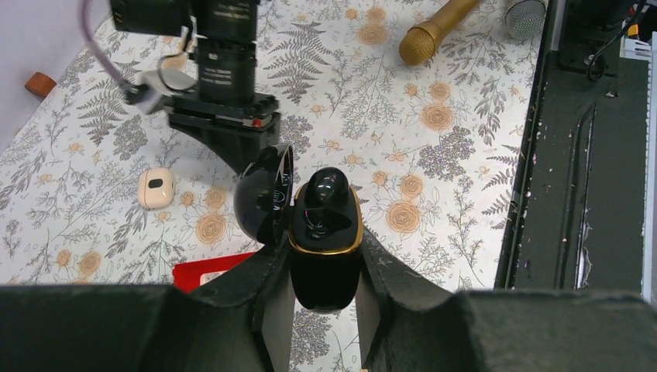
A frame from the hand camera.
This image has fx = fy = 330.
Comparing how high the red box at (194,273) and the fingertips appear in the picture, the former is lower.
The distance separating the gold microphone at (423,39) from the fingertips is 14.9in.
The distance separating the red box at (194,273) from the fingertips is 11.5in.
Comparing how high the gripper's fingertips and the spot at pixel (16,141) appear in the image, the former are lower.
